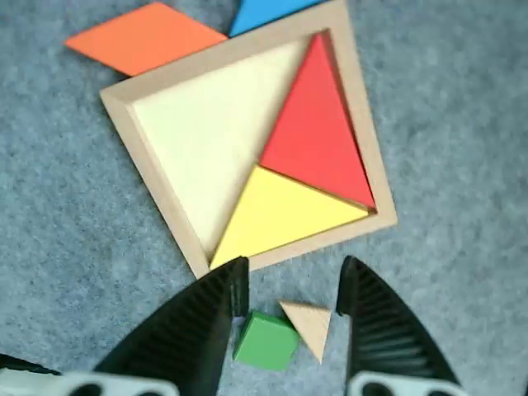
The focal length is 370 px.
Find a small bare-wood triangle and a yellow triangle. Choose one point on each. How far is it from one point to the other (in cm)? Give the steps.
Small bare-wood triangle: pixel (310, 324), depth ≈ 23.1 cm
Yellow triangle: pixel (280, 210), depth ≈ 20.3 cm
Difference across the image ≈ 7.4 cm
Depth difference = 23.1 - 20.3 = 2.8 cm
Total distance = √(difference across the image² + depth difference²) = √(7.4² + 2.8²) = 7.9 cm
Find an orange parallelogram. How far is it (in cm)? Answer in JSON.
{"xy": [145, 36], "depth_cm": 16.9}
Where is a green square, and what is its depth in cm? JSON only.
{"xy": [266, 340], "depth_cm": 23.6}
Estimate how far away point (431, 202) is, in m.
0.214
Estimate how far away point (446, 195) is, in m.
0.213
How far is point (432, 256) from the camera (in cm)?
22.8
